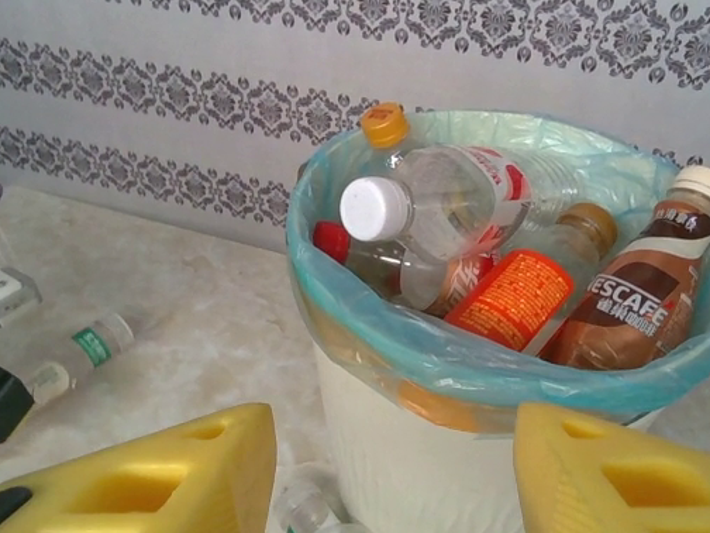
Who is nearer to the camera, the white cap at pixel <375, 206> or the red cap at pixel <331, 239>?
Answer: The white cap
Edge to edge, how wide is the white cap at pixel <375, 206>?
Answer: 3.5 cm
How far off is the bottle at pixel <633, 316> from whoever took this picture?
Answer: 29.9 cm
